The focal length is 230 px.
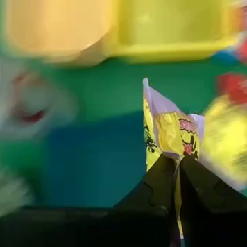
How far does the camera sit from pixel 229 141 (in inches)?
8.53

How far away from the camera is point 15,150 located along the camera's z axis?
276 mm

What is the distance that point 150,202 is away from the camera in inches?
2.39

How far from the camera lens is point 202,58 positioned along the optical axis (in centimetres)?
24.1

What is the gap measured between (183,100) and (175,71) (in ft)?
0.110

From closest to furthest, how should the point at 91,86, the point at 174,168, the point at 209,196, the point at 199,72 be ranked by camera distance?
the point at 209,196, the point at 174,168, the point at 199,72, the point at 91,86

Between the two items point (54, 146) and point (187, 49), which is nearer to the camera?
point (187, 49)

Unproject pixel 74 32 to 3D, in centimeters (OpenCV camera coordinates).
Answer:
(-5.8, -10.9, 27.6)

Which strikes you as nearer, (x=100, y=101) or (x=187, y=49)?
(x=187, y=49)

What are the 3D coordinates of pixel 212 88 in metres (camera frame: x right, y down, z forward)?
(0.096, -0.038, 0.237)

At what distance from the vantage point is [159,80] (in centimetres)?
25.0

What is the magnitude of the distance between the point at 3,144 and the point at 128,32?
0.648ft

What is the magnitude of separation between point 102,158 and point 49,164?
0.197 ft

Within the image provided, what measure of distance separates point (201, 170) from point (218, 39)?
170 mm

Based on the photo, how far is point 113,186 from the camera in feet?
0.801

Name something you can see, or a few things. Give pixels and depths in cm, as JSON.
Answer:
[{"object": "yellow candy", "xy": [168, 132], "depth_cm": 10.1}, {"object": "yellow basket", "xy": [171, 26], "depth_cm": 25.3}]

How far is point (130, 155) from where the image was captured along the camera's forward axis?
24.4cm

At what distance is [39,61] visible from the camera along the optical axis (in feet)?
0.928
